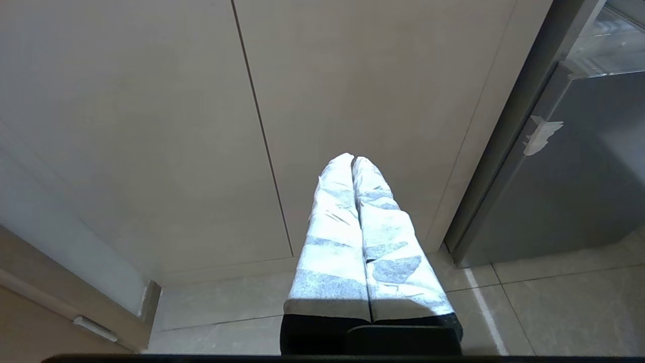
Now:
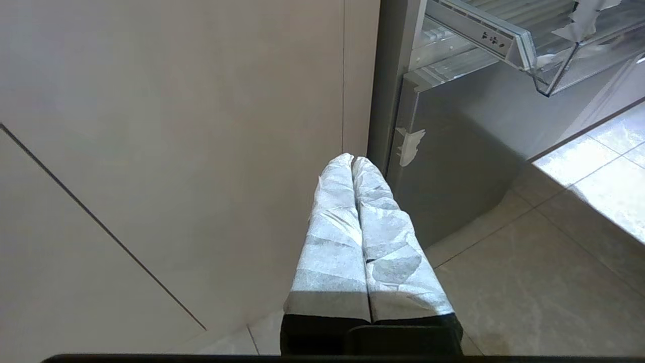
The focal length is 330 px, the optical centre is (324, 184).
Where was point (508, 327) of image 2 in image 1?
out of view
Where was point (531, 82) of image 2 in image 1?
out of view
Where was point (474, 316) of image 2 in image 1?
[549, 341]
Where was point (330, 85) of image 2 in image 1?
[482, 56]
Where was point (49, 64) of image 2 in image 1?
out of view
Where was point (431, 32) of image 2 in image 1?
[606, 23]
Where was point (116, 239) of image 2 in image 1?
[265, 144]
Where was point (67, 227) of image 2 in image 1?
[240, 122]
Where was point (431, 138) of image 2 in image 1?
[566, 134]
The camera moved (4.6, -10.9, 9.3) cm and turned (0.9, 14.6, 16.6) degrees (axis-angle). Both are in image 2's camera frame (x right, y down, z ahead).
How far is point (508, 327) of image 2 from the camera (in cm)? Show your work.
In image 1: out of view, so can't triangulate
Depth ~ 105.8 cm
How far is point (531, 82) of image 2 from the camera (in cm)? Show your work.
In image 1: out of view, so can't triangulate
Depth ~ 73.7 cm
